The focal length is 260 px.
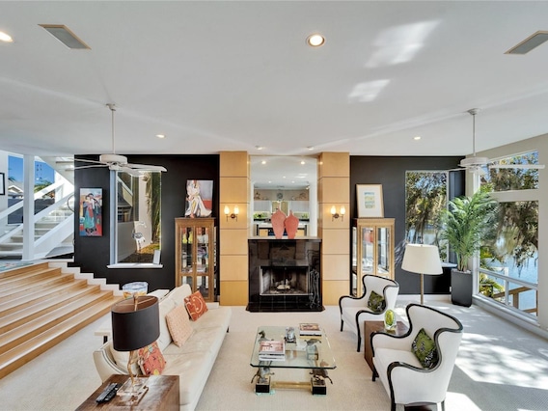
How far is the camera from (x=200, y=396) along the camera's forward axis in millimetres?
2676

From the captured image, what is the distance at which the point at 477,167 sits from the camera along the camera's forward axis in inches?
127

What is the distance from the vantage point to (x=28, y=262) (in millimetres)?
5584

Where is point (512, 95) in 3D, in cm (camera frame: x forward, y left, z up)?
(265, -260, 119)

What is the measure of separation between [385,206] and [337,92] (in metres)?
3.86

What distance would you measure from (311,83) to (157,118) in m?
2.17

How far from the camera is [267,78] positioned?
2.36 m

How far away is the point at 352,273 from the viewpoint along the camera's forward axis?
5476 mm

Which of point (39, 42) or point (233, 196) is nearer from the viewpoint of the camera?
point (39, 42)

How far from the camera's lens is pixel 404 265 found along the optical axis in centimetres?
337

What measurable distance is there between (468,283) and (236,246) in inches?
190

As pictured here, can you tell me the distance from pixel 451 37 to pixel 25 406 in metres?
4.98

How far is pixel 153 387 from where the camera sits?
2.06 m

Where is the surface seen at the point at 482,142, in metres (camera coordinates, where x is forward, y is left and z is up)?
(4.51, -3.84, 1.16)

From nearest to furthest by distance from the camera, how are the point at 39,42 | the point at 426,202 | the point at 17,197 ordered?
the point at 39,42, the point at 426,202, the point at 17,197

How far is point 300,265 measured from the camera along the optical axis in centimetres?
553

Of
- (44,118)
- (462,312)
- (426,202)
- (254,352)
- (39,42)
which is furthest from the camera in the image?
(426,202)

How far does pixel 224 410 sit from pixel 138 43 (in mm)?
3271

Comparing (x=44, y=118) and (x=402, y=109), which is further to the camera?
(x=44, y=118)

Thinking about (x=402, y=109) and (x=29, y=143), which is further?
(x=29, y=143)

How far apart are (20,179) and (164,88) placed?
7.63 meters

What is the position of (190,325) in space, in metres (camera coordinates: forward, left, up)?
(3.47, 1.10, -1.60)

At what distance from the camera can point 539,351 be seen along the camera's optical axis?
3426mm
